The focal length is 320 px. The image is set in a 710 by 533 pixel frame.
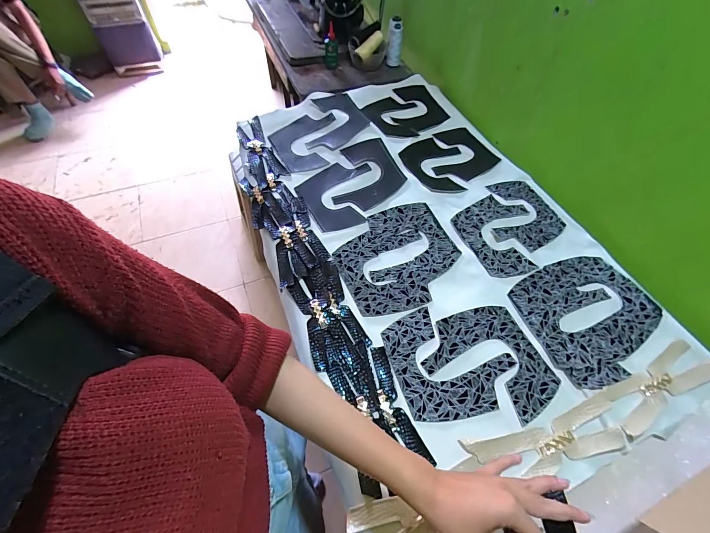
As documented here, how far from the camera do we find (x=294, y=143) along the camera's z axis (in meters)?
0.822

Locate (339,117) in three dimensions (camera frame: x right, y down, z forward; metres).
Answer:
(-0.042, -0.391, 0.835)

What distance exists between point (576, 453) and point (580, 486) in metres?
0.039

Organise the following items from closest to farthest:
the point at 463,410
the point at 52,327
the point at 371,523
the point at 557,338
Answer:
the point at 52,327
the point at 371,523
the point at 463,410
the point at 557,338

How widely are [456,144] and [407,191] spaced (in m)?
0.241

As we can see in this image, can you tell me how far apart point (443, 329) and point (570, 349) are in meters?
0.209

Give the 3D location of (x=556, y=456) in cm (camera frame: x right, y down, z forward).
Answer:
(28.3, 26.8, 44.9)

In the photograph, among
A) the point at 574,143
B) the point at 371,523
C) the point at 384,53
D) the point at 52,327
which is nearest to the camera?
the point at 52,327

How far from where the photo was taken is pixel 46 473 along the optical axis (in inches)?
5.38

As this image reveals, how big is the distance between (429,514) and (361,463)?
0.250 ft

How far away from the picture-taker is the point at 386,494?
1.407ft

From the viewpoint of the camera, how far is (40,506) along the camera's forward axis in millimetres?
134

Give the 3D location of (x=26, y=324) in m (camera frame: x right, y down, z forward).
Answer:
(-0.160, 0.028, 0.156)

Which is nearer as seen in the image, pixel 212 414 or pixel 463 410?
pixel 212 414

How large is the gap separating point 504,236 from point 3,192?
2.240ft

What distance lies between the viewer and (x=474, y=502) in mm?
299

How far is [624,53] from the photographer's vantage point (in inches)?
21.75

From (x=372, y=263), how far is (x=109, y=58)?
8.512 ft

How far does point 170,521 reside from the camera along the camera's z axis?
0.541 feet

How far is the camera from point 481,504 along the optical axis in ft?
0.974

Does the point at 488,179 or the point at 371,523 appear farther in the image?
the point at 488,179

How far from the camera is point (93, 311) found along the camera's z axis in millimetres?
186

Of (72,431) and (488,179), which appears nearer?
(72,431)
